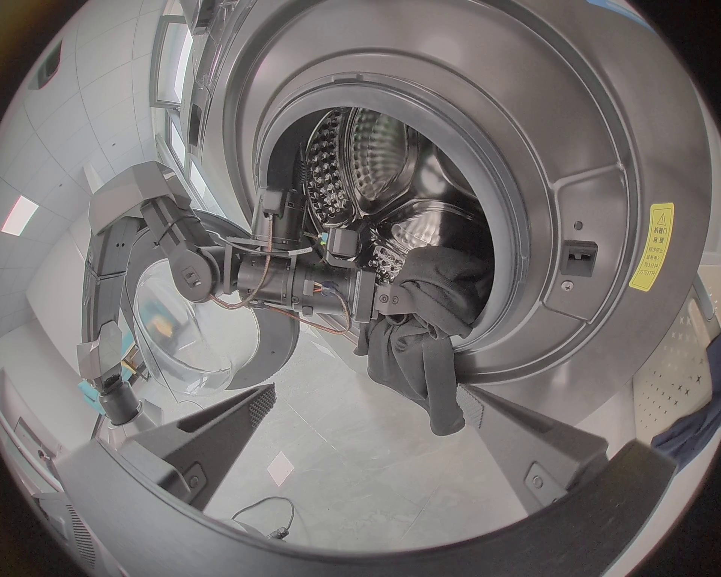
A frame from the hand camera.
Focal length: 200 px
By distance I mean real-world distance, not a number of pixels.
distance between pixel (303, 457) and pixel (352, 195): 73.2 cm
camera range to pixel (303, 457): 40.5 cm
pixel (503, 341) to pixel (210, 148) straight line: 45.2 cm
pixel (352, 195) camera depth: 52.0 cm
line length pixel (535, 297) to pixel (346, 425): 52.9 cm
